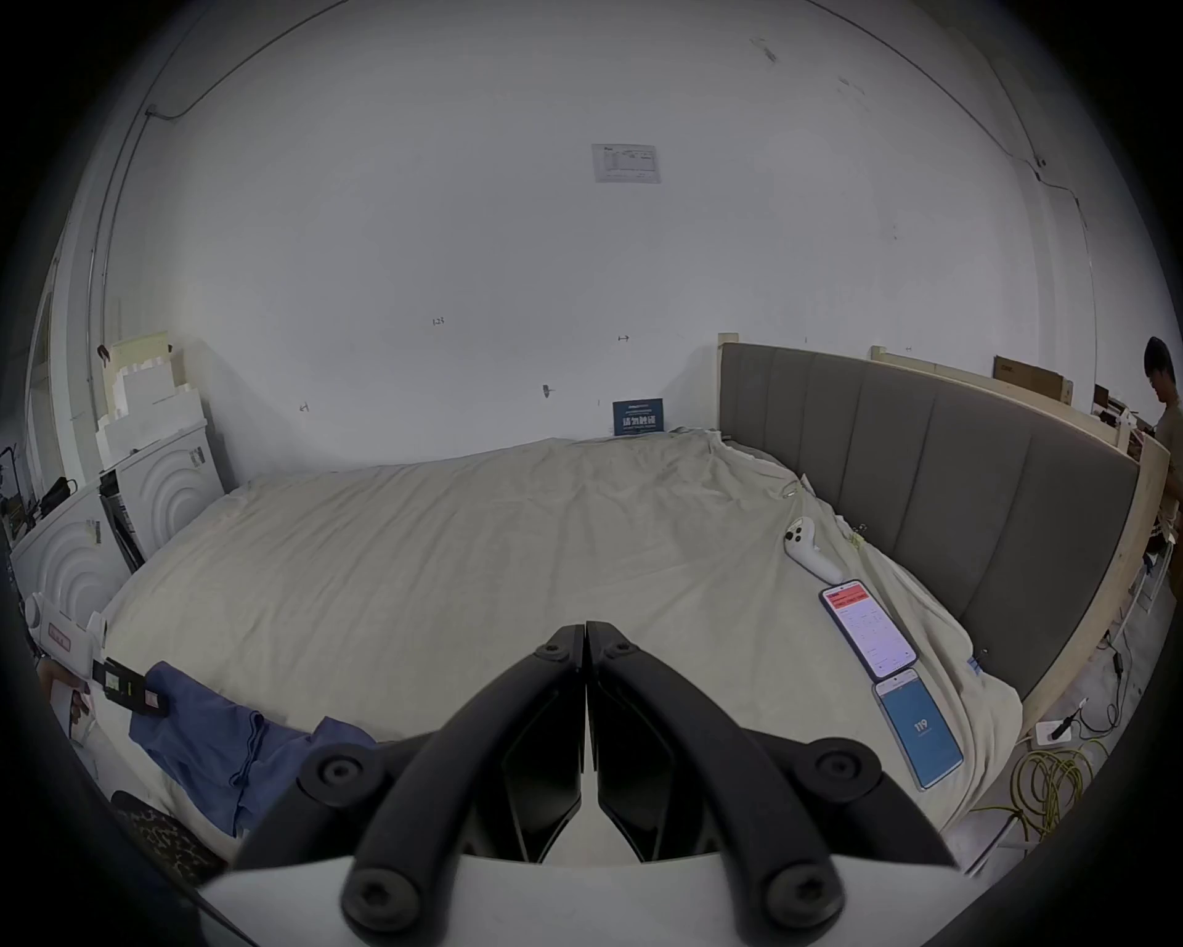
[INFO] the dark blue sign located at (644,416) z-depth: 121.0 centimeters
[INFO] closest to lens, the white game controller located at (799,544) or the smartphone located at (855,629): The smartphone
